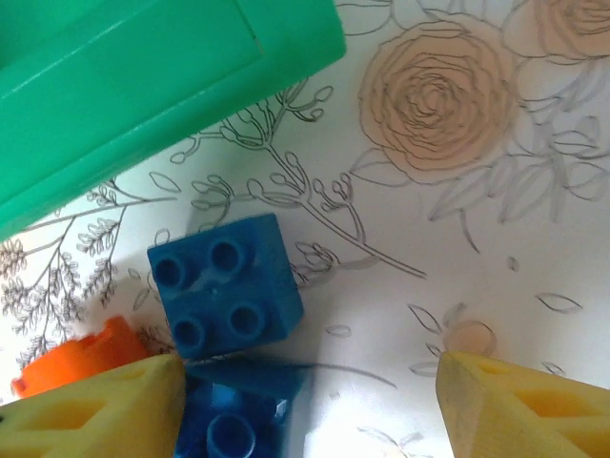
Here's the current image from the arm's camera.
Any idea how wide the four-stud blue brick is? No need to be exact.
0.03m

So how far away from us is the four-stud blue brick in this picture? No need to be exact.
0.09m

